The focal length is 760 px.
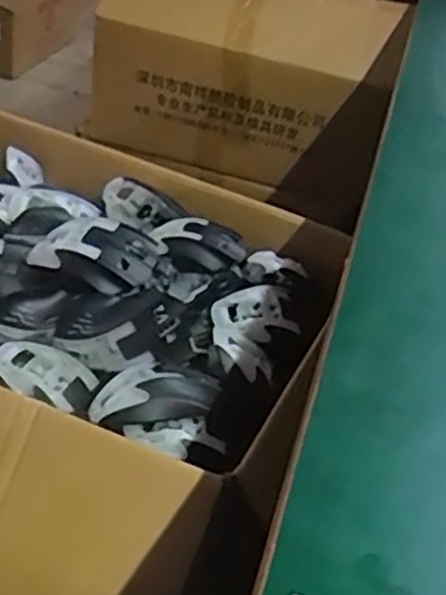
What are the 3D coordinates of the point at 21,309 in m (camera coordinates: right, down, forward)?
(-0.170, 0.010, 0.645)

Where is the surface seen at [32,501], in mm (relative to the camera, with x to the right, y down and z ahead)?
(-128, 137, 506)

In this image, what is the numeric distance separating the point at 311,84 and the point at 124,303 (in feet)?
2.08

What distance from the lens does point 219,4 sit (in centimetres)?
115.8

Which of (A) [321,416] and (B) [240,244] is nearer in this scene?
(A) [321,416]

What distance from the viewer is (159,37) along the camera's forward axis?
1.15 m

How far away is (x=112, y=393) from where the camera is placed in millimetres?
611

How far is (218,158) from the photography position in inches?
49.75

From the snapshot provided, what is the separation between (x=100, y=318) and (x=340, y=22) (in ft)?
2.53

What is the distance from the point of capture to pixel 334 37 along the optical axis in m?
1.21

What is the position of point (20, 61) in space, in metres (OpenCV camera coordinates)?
(-0.588, -0.685, 2.239)

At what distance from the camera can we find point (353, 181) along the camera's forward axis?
1.08 meters

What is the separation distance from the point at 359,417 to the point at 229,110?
883 mm

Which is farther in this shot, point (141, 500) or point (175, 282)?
point (175, 282)

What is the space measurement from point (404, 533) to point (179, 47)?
96.2cm

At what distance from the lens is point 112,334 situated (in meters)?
0.62

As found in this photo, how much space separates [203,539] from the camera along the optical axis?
0.49 m

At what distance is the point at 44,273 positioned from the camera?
66.1 cm

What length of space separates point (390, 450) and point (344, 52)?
97.3cm

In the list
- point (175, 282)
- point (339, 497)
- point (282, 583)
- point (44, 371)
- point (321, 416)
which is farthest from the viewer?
point (175, 282)

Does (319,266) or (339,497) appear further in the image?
(319,266)

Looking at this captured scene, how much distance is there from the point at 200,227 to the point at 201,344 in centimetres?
12.3

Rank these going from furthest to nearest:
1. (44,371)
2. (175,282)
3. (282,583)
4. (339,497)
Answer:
1. (175,282)
2. (44,371)
3. (339,497)
4. (282,583)
